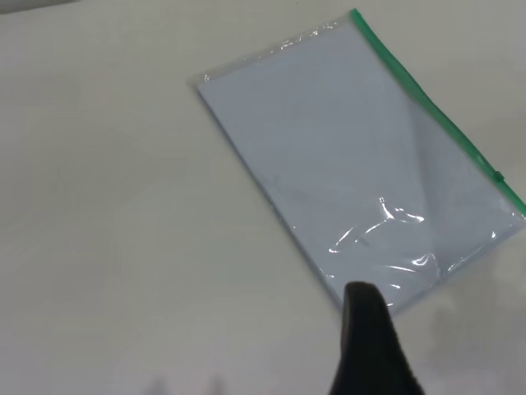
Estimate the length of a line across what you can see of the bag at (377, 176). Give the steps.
Physical span ≈ 31.0 cm
Opposite edges: (285, 41), (447, 278)
Apparent span = sqrt((447 - 285)^2 + (278 - 41)^2) = 287 px
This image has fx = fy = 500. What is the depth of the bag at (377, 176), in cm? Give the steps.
Distance from the camera = focal length * physical span / apparent span = 500 * 31.0 / 287 = 54.0 cm
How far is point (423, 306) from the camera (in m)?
0.488
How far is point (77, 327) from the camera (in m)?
0.421
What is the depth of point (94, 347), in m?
0.419
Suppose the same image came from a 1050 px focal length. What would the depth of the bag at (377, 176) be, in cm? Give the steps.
Distance from the camera = focal length * physical span / apparent span = 1050 * 31.0 / 287 = 113.4 cm
